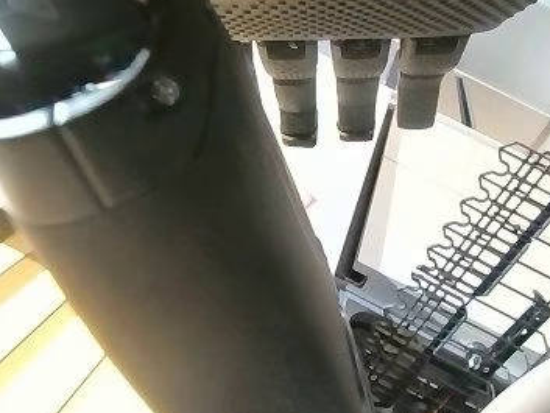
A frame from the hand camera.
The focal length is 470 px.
What's the camera depth reading for the spot at pixel (345, 28) in centimetres? Roughly is fine. Don't use digits.
Eight centimetres.
What's the camera depth reading for the spot at pixel (284, 342) in centimetres? Roughly is fine. Don't use digits.
Seven centimetres.
What's the camera depth reading for the spot at pixel (228, 371) in centimetres? Roughly is fine. Don't use digits.
Seven centimetres.
What's the camera depth reading for the spot at pixel (388, 30) in centimetres? Roughly is fine. Don't use digits.
Eight centimetres.
